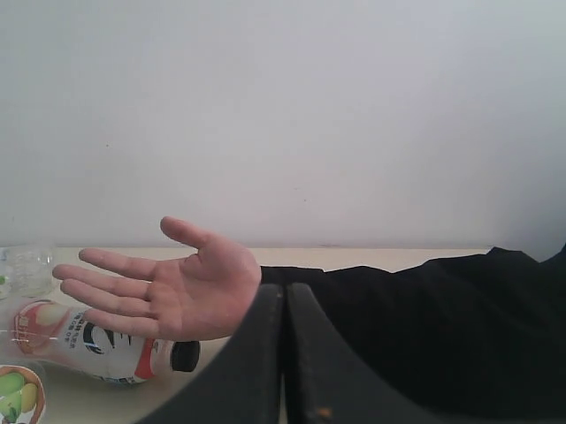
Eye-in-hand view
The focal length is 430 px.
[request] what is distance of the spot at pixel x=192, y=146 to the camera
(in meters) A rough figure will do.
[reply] Somewhere near 0.63 meters.
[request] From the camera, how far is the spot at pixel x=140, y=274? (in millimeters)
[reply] About 355 millimeters.
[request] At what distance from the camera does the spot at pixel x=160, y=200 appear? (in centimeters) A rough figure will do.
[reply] It's roughly 66 centimeters from the lens.
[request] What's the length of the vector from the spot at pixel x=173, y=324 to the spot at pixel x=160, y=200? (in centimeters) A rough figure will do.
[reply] Straight line: 36 centimeters.
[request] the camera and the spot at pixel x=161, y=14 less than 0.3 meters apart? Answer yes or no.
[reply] No
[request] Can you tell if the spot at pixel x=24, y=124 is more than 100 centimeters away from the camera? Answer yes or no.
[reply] No
